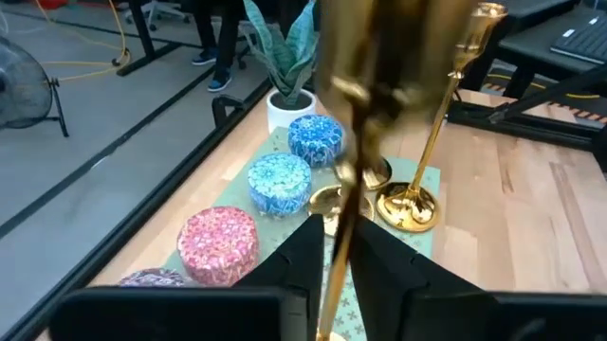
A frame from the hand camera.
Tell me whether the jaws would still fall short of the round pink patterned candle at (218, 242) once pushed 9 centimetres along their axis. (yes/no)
Yes.

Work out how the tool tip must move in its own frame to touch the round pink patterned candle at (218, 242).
8.0 centimetres left, 7.8 centimetres down, 11.3 centimetres forward.

